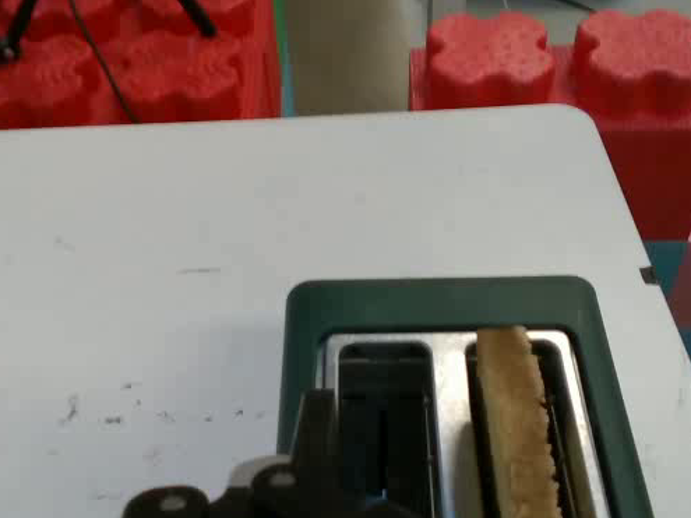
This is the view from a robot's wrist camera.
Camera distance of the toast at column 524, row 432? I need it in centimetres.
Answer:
23.5 cm
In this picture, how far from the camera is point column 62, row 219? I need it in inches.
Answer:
25.0 in
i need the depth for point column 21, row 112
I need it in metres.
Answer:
0.830 m
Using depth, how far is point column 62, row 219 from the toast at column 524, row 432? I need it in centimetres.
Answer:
48.3 cm
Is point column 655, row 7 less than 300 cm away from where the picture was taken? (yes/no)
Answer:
yes
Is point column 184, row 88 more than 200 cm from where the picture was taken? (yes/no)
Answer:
no
